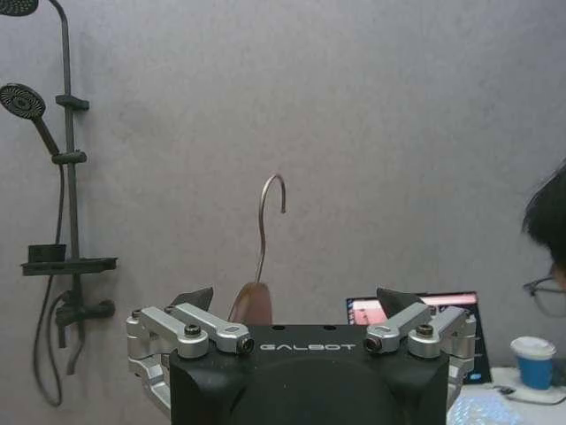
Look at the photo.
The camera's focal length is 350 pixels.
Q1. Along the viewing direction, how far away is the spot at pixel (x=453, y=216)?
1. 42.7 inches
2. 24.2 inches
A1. 1. 42.7 inches

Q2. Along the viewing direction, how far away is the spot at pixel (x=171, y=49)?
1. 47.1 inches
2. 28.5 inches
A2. 1. 47.1 inches

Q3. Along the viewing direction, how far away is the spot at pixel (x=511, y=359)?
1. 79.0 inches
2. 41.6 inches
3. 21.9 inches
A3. 2. 41.6 inches

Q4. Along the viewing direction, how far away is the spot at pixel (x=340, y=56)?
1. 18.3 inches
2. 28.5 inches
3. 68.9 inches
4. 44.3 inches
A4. 4. 44.3 inches

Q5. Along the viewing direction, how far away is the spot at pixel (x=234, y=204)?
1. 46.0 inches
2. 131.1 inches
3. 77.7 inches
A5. 1. 46.0 inches

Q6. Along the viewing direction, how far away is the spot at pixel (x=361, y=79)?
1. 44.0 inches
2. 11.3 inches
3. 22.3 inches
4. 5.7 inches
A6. 1. 44.0 inches

